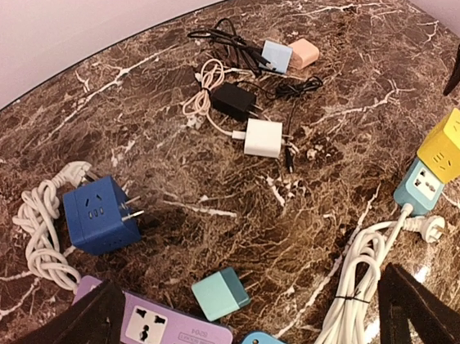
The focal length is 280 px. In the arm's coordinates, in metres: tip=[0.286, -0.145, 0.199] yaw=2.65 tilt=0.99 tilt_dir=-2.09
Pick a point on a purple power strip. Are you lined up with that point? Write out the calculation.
Purple power strip: pixel (151, 323)
Going straight down, the gripper lands at: (234, 304)
Error right in the image ≈ -0.076 m
Error up in the image ≈ -0.021 m
Image right, in the arm's axes = (cos(yaw), sin(yaw)) = (cos(2.65), sin(2.65)) = (-0.882, 0.472)
Image up, in the arm's axes = (-sin(yaw), cos(yaw)) = (-0.472, -0.882)
Move = error right × image right + error up × image up = -0.076 × (-0.882, 0.472) + (-0.021) × (-0.472, -0.882) = (0.077, -0.017) m
New position = tip + move = (0.286, -0.145) + (0.077, -0.017) = (0.363, -0.162) m
Distance to move = √(0.077² + (-0.017)²) = 0.079 m
Lined up (within 0.02 m)? 0.079 ≥ 0.02, so no
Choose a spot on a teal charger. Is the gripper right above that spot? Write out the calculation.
Teal charger: pixel (221, 294)
Going straight down, the gripper lands at: (234, 304)
Error right in the image ≈ -0.011 m
Error up in the image ≈ 0.010 m
Image right, in the arm's axes = (cos(yaw), sin(yaw)) = (cos(2.65), sin(2.65)) = (-0.882, 0.472)
Image up, in the arm's axes = (-sin(yaw), cos(yaw)) = (-0.472, -0.882)
Move = error right × image right + error up × image up = -0.011 × (-0.882, 0.472) + 0.010 × (-0.472, -0.882) = (0.005, -0.014) m
New position = tip + move = (0.286, -0.145) + (0.005, -0.014) = (0.291, -0.159) m
Distance to move = √(0.005² + (-0.014)²) = 0.015 m
Lined up (within 0.02 m)? 0.015 < 0.02, so yes
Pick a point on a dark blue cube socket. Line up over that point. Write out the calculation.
Dark blue cube socket: pixel (96, 208)
Going straight down, the gripper lands at: (234, 304)
Error right in the image ≈ -0.132 m
Error up in the image ≈ 0.080 m
Image right, in the arm's axes = (cos(yaw), sin(yaw)) = (cos(2.65), sin(2.65)) = (-0.882, 0.472)
Image up, in the arm's axes = (-sin(yaw), cos(yaw)) = (-0.472, -0.882)
Move = error right × image right + error up × image up = -0.132 × (-0.882, 0.472) + 0.080 × (-0.472, -0.882) = (0.079, -0.133) m
New position = tip + move = (0.286, -0.145) + (0.079, -0.133) = (0.365, -0.278) m
Distance to move = √(0.079² + (-0.133)²) = 0.155 m
Lined up to begin with (within 0.02 m)? 0.155 ≥ 0.02, so no
